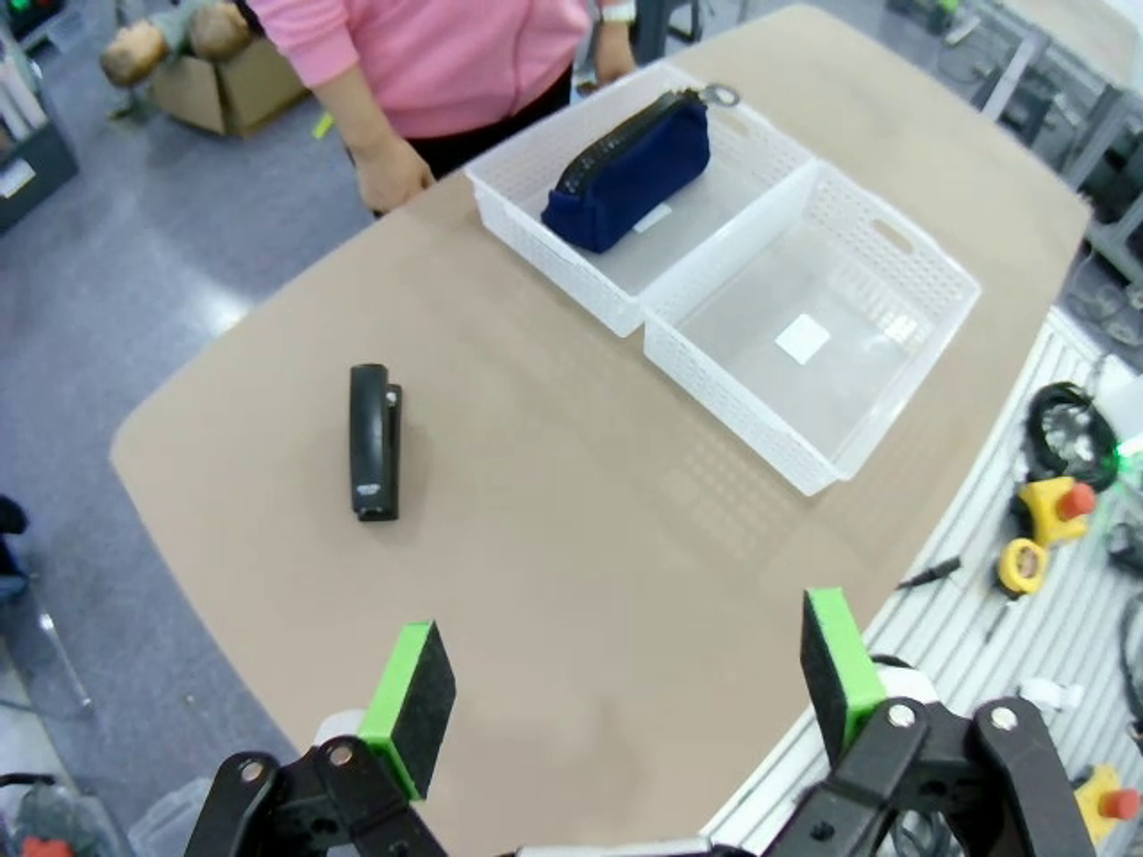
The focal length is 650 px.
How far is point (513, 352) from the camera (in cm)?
56.5
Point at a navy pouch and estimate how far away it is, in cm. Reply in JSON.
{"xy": [656, 152], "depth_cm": 59.8}
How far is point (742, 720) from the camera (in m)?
0.448
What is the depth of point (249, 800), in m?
0.079
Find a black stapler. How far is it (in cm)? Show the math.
Pixel: (375, 400)
Edge pixels: (375, 365), (375, 520)
Span in pixels = 520 - 365 = 155 px
True span: about 12.0 cm
Distance = focal length * true span / span in pixels = 650 * 12.0 / 155 = 50.3 cm
